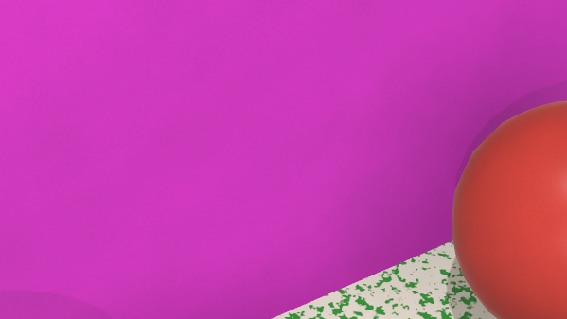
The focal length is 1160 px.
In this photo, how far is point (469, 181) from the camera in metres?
0.340

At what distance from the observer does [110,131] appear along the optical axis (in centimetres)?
29.0

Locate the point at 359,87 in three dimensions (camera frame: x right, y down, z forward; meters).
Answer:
(0.022, -0.021, 0.330)

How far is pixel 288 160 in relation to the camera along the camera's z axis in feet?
1.084

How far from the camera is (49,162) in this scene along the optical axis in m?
0.285

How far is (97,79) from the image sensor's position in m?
0.279

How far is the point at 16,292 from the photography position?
0.989ft

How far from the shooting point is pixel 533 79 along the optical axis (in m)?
0.373

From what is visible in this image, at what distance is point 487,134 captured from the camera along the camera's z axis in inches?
14.75

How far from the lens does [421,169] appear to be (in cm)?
36.6

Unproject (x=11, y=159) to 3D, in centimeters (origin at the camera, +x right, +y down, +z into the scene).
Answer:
(-6.5, 0.0, 27.8)
